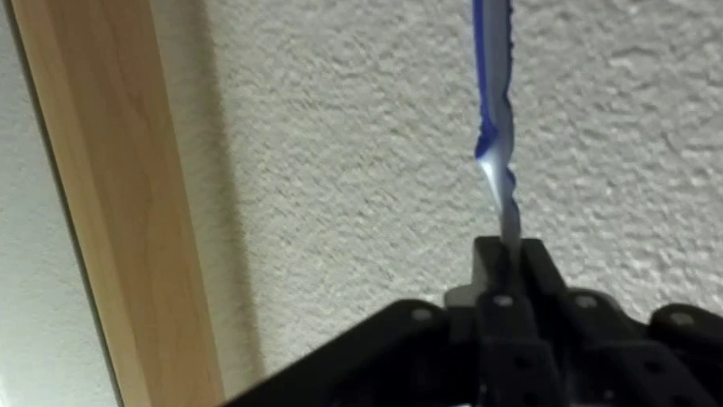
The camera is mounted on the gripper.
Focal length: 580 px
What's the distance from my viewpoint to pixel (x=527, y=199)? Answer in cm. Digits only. 26.5
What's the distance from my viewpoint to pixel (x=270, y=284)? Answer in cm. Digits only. 40.0
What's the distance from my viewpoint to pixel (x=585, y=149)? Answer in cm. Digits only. 24.1
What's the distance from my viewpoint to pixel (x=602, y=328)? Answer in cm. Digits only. 11.3
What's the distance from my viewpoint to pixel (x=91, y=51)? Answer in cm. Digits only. 30.1
